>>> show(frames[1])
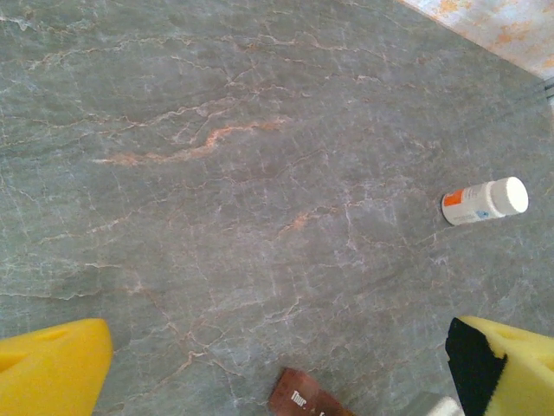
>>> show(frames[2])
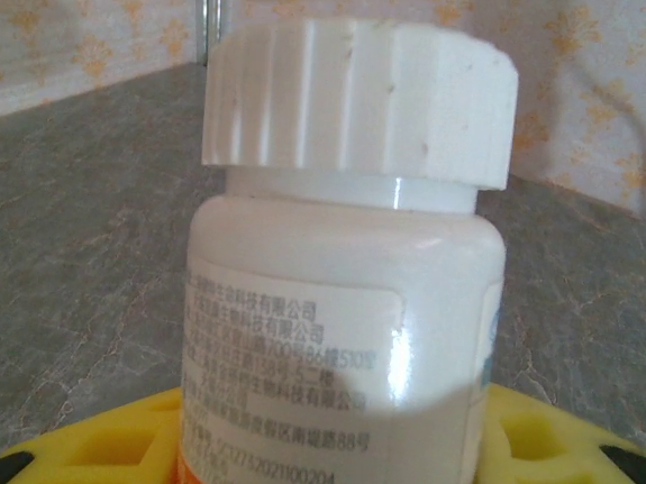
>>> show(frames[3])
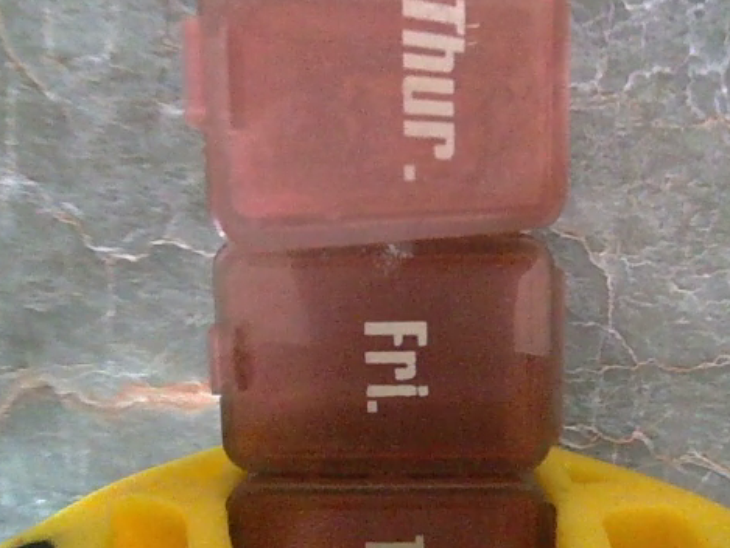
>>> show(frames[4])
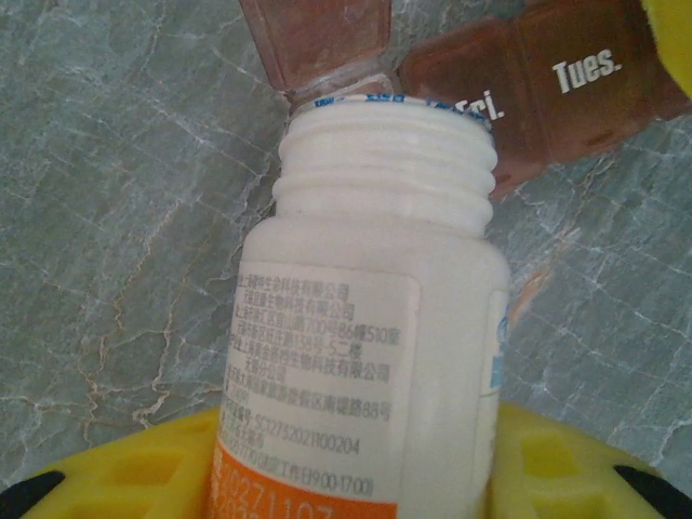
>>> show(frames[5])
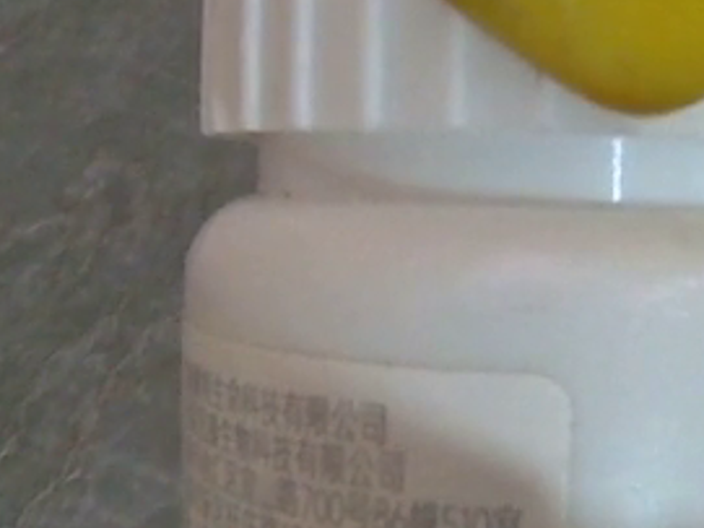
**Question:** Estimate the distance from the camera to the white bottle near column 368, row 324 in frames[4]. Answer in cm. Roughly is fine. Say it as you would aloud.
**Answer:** Five centimetres

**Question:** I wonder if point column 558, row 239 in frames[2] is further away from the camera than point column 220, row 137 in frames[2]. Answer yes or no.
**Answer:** Yes

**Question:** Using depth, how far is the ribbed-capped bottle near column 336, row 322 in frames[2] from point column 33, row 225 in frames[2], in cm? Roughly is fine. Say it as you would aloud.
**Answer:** Thirty-five centimetres

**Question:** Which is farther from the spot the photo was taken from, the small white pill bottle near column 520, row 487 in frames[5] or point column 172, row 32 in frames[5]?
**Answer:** Point column 172, row 32 in frames[5]

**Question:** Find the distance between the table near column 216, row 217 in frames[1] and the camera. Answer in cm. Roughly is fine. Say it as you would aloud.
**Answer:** Thirty centimetres

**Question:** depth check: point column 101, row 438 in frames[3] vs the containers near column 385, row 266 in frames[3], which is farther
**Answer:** Point column 101, row 438 in frames[3]

